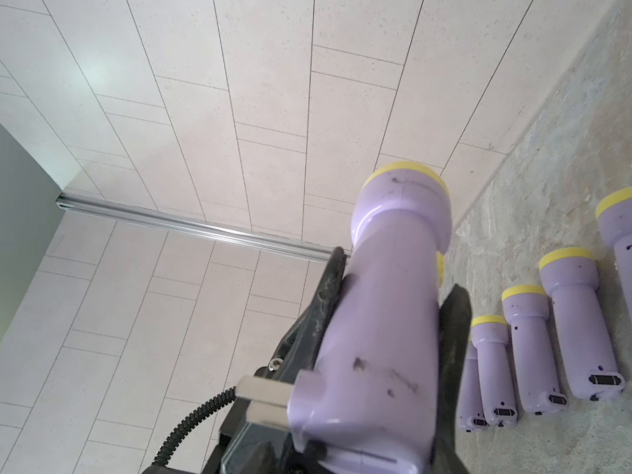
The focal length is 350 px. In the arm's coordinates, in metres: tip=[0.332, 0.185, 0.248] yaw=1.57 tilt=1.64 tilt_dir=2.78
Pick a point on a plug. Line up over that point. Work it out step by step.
Plug: at (266, 400)
Where the gripper would land: (380, 461)
Error right in the image: about -0.003 m
Error up in the image: about 0.025 m
Image right, in the arm's axes = (cos(yaw), sin(yaw)) = (cos(1.57), sin(1.57)) = (0.001, 1.000)
Image up, in the arm's axes = (-sin(yaw), cos(yaw)) = (-1.000, 0.001)
Move = error right * image right + error up * image up = -0.003 * (0.001, 1.000) + 0.025 * (-1.000, 0.001) = (-0.025, -0.003) m
New position = tip + move = (0.332, 0.185) + (-0.025, -0.003) = (0.307, 0.182) m
Distance to move = sqrt((-0.025)^2 + (-0.003)^2) = 0.025 m
Already lined up (within 0.02 m)? 0.025 >= 0.02, so no
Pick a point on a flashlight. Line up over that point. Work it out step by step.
Flashlight: at (381, 329)
Where the gripper would land: (380, 461)
Error right in the image: about 0.028 m
Error up in the image: about 0.023 m
Image right, in the arm's axes = (cos(yaw), sin(yaw)) = (cos(1.57), sin(1.57)) = (0.001, 1.000)
Image up, in the arm's axes = (-sin(yaw), cos(yaw)) = (-1.000, 0.001)
Move = error right * image right + error up * image up = 0.028 * (0.001, 1.000) + 0.023 * (-1.000, 0.001) = (-0.023, 0.028) m
New position = tip + move = (0.332, 0.185) + (-0.023, 0.028) = (0.309, 0.213) m
Distance to move = sqrt((-0.023)^2 + 0.028^2) = 0.036 m
Already lined up (within 0.02 m)? 0.036 >= 0.02, so no
